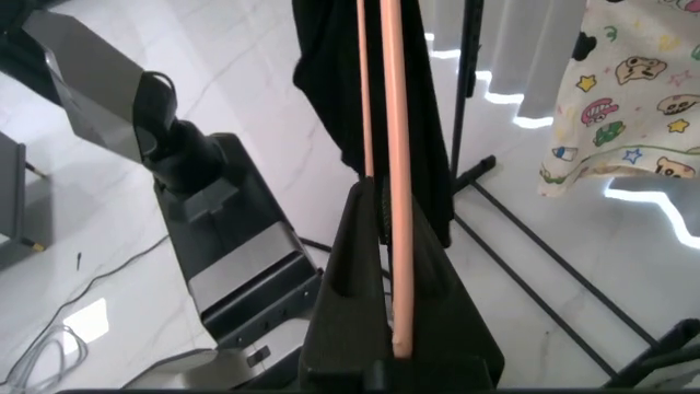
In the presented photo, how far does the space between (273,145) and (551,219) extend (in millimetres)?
1118

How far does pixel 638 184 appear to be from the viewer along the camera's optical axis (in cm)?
114.5

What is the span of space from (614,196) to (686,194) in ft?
0.66

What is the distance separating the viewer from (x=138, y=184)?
1549 millimetres

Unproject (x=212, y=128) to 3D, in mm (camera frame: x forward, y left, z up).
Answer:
(1688, 635, 327)

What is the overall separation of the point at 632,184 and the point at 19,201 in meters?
2.34

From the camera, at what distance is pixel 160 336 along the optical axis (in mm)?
1156

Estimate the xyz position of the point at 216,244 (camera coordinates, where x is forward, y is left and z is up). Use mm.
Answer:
(470, 172, -63)

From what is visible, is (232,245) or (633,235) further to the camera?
(633,235)

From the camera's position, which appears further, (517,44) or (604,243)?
(517,44)

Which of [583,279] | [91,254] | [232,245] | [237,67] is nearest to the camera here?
[232,245]

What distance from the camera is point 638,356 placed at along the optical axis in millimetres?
910

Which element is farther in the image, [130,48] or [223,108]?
[130,48]

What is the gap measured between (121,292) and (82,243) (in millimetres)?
361

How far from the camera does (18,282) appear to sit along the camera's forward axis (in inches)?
56.32

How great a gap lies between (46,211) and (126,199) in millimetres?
444

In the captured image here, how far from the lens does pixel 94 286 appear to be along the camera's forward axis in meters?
1.33

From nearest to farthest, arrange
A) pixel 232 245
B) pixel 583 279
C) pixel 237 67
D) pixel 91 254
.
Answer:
pixel 232 245 < pixel 583 279 < pixel 91 254 < pixel 237 67

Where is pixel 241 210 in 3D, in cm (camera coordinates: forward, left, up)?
(48.8, 14.4, -1.9)

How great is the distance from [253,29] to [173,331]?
5.570ft

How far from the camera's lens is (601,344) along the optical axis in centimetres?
94.4

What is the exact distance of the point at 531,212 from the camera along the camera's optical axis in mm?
1182

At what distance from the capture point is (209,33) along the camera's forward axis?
84.44 inches
